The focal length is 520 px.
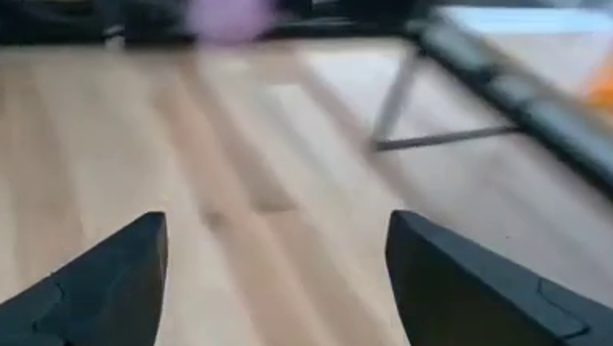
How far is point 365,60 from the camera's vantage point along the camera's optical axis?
68.6cm

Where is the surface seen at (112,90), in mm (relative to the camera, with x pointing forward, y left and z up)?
(492, 194, 82)

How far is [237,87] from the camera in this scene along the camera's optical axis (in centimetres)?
55.6

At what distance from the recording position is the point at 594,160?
0.587 metres

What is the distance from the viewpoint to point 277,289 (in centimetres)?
36.0

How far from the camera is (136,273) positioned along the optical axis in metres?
0.079

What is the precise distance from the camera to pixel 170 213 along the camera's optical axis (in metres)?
0.386

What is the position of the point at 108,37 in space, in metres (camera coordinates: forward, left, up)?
(0.547, 0.222, 0.152)

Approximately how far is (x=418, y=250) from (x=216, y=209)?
324 mm

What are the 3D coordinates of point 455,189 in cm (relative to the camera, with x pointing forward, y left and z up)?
(50.8, -13.6, -1.5)

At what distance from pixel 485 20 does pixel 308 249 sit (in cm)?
23.3

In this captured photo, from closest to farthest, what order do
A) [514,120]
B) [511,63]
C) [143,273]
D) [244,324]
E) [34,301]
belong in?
[34,301], [143,273], [244,324], [511,63], [514,120]

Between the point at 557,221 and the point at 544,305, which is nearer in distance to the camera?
the point at 544,305

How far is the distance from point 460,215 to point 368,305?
0.494 feet

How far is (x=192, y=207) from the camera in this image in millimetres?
397

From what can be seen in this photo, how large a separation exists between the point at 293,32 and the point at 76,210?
0.416 meters

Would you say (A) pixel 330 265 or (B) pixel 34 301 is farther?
(A) pixel 330 265

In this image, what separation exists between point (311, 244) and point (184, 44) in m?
0.328

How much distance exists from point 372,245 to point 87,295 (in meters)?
0.363

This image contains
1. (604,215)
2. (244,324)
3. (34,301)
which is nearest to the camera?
(34,301)

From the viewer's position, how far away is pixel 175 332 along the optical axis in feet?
1.024

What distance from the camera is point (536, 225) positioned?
49.6 cm

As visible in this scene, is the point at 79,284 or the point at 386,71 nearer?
the point at 79,284
